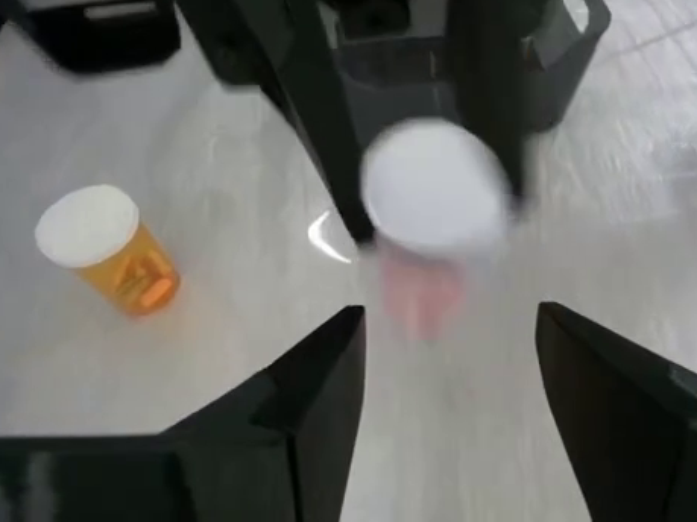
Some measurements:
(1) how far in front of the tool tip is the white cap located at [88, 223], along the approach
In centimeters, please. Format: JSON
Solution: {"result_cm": 13.0}
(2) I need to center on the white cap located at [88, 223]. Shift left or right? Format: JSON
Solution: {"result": "left"}
